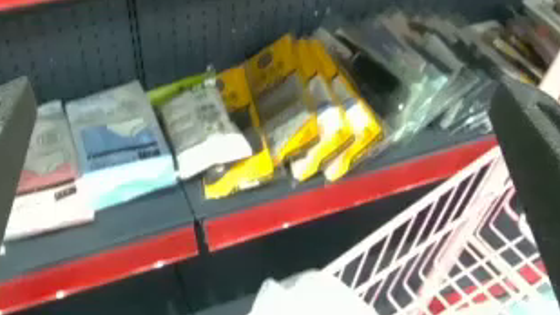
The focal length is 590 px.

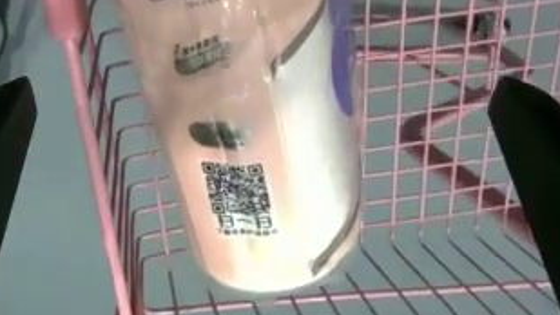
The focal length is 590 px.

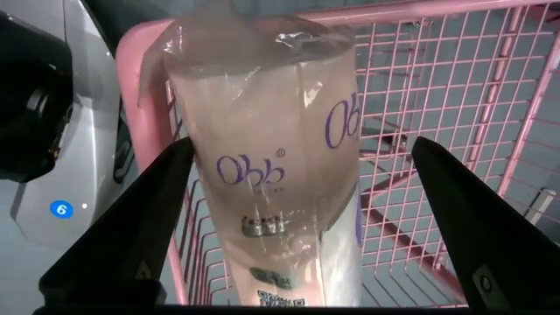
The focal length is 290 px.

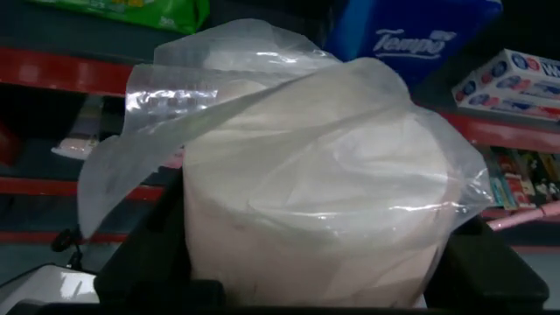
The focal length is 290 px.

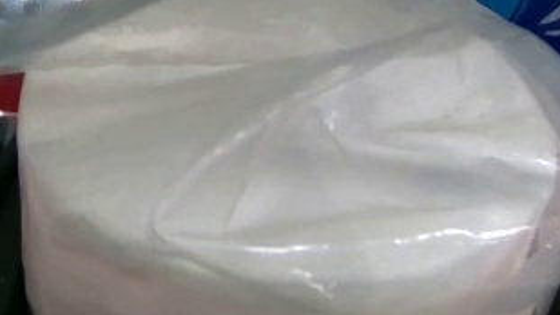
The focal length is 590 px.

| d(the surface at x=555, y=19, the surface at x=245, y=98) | 31.3 cm |
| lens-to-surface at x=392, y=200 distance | 7.8 cm |
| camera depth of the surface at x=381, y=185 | 7.9 cm |
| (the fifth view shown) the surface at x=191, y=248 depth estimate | 7.1 cm |
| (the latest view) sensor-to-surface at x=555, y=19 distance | 34.4 cm |
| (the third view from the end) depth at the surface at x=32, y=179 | 62.3 cm |
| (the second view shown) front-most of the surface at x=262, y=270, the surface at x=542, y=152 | The surface at x=542, y=152 |
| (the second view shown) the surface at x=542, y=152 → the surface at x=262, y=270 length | 14.3 cm |
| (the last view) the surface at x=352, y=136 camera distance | 8.0 cm |
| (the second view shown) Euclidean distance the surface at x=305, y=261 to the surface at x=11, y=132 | 15.0 cm |
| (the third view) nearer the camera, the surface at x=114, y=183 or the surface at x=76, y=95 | The surface at x=76, y=95 |
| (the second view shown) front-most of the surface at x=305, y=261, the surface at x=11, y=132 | The surface at x=11, y=132 |
